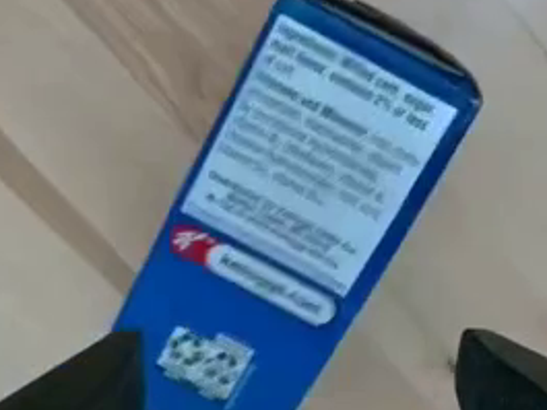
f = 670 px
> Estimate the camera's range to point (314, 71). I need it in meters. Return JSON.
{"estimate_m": 0.129}
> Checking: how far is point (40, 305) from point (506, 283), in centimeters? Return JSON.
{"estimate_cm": 14.9}
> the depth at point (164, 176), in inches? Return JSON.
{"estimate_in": 8.1}
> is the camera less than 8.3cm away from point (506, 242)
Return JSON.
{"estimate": false}
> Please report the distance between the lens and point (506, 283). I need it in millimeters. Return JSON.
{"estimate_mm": 198}
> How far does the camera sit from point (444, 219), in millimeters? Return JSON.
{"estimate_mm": 196}
